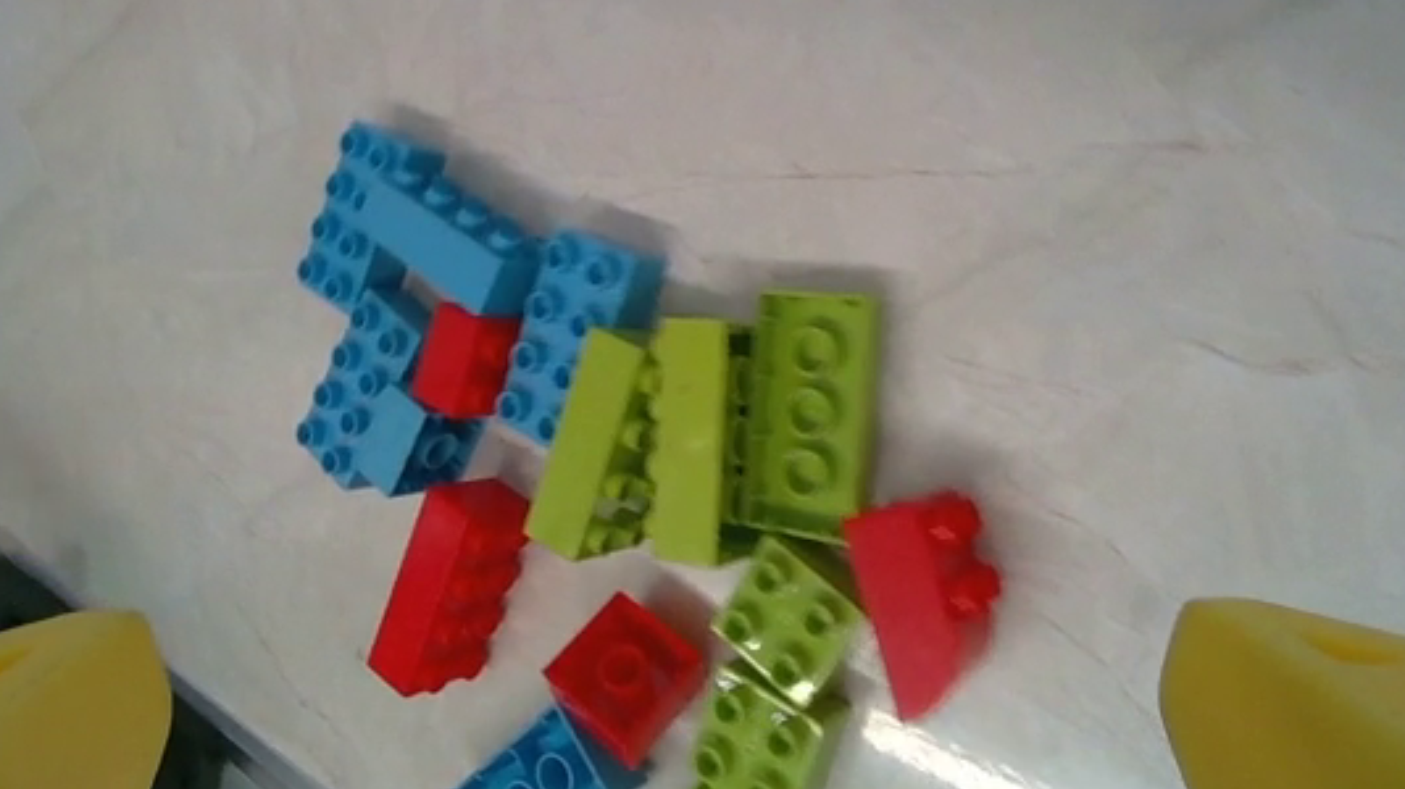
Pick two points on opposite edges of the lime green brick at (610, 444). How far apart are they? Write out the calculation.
Actual size ≈ 6.2 cm
Endpoints: (574, 557), (641, 347)
Apparent size = √((641 - 574)² + (557 - 347)²) = 220 px
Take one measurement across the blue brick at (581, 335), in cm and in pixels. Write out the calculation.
Actual size ≈ 6.2 cm
Endpoints: (546, 442), (612, 242)
Apparent size = √((612 - 546)² + (442 - 242)²) = 211 px
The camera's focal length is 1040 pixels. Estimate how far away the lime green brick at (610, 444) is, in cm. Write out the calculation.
Distance = focal length · actual size / apparent size = 1040 · 6.2 / 220 = 29.3 cm
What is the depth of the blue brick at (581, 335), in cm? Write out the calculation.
Distance = focal length · actual size / apparent size = 1040 · 6.2 / 211 = 30.6 cm
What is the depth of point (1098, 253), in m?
0.247
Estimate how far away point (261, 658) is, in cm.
40.0
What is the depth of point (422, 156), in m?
0.357
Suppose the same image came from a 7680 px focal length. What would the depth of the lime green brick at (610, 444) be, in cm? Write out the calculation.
Distance = focal length · actual size / apparent size = 7680 · 6.2 / 220 = 216.4 cm
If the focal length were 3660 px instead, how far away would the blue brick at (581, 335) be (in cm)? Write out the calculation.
Distance = focal length · actual size / apparent size = 3660 · 6.2 / 211 = 107.5 cm
